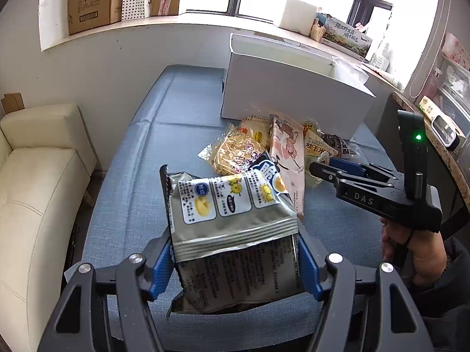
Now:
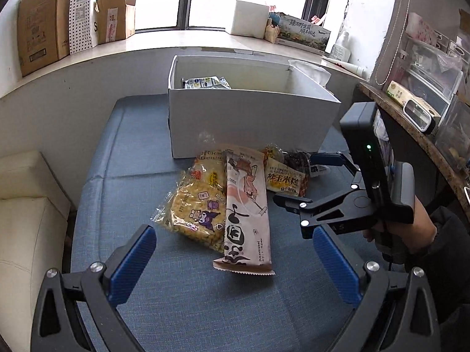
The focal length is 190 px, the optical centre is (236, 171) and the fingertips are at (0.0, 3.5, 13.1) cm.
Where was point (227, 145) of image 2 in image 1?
[273, 111]
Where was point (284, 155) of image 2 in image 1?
[320, 134]
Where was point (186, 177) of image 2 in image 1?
[234, 129]
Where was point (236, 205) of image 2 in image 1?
[278, 156]
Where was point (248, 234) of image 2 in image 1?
[286, 184]
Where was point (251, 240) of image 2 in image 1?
[289, 189]
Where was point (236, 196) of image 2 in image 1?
[279, 150]
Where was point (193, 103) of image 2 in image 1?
[251, 69]
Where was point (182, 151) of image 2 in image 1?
[230, 112]
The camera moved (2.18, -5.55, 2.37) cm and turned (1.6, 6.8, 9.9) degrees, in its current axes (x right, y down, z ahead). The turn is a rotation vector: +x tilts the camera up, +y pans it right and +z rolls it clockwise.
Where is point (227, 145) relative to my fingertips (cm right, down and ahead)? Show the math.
In image 1: (273, 111)
Lens distortion: too large to triangulate
Estimated depth ≈ 30.1 cm
Right of the camera = (x - centre x) * depth / focal length = (227 - 236) * 30.1 / 190 = -1.4 cm
Down from the camera = (y - centre y) * depth / focal length = (145 - 171) * 30.1 / 190 = -4.1 cm
Offset = (right, down, depth) - fingertips = (-1.4, -4.1, 30.1) - (0.0, 3.5, 13.1) = (-1.4, -7.6, 17.0) cm
Between the fingers? no
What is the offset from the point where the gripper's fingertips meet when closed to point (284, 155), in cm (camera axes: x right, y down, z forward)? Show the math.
In image 1: (320, 134)
Lens distortion: too large to triangulate
Estimated depth ≈ 32.7 cm
Right of the camera = (x - centre x) * depth / focal length = (284 - 236) * 32.7 / 190 = 8.3 cm
Down from the camera = (y - centre y) * depth / focal length = (155 - 171) * 32.7 / 190 = -2.8 cm
Offset = (right, down, depth) - fingertips = (8.3, -2.8, 32.7) - (0.0, 3.5, 13.1) = (8.3, -6.3, 19.6) cm
Between the fingers? no
